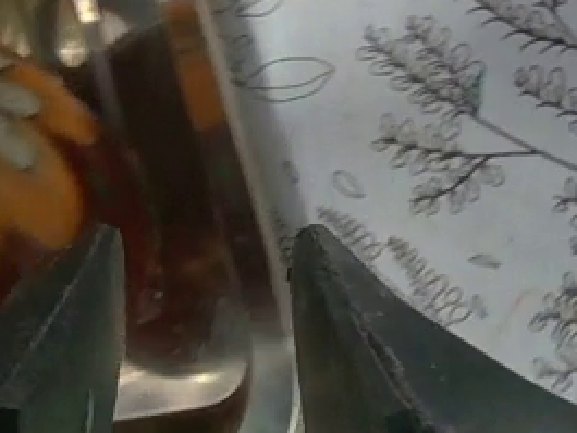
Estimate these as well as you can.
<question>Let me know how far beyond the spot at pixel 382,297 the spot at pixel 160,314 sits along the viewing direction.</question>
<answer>about 9.3 centimeters</answer>
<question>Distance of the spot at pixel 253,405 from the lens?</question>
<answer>about 19.8 centimeters</answer>
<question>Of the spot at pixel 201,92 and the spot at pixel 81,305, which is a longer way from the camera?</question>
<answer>the spot at pixel 201,92</answer>
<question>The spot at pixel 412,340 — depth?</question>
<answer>about 9.8 centimeters</answer>
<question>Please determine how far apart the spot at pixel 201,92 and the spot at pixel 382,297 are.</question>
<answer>about 9.0 centimeters</answer>
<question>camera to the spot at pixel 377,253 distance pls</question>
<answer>about 17.6 centimeters</answer>
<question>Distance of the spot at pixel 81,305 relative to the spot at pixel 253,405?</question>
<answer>about 9.4 centimeters</answer>
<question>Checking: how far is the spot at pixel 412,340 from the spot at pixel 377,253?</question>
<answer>about 7.8 centimeters</answer>
